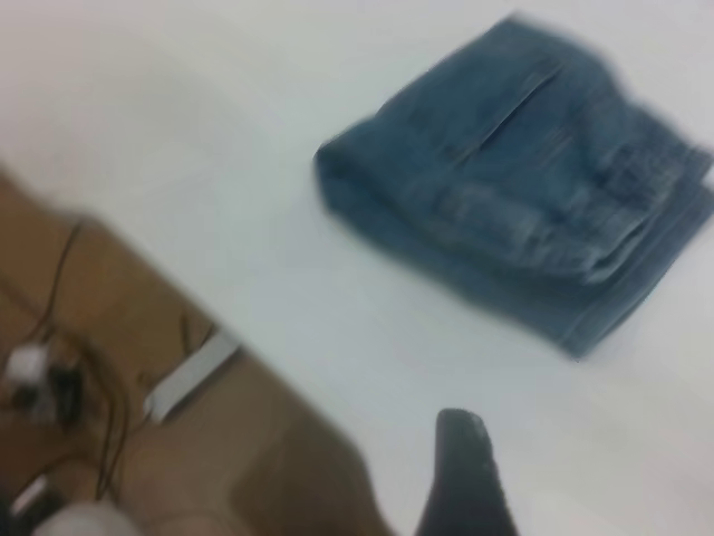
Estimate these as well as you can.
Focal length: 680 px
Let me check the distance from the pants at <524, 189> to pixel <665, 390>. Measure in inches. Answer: 6.9 inches
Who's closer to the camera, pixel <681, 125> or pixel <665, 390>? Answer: Pretty sure it's pixel <665, 390>.
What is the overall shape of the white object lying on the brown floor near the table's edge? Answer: It is a long, narrow rectangular bar.
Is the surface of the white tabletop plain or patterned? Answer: The white tabletop looks plain, with no visible pattern.
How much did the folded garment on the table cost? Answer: The photo can't show what the garment cost, so I can't tell.
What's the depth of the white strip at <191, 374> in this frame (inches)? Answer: It's roughly 49.3 inches from the lens.
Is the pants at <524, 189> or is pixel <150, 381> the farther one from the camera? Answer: Pixel <150, 381> is the farther one.
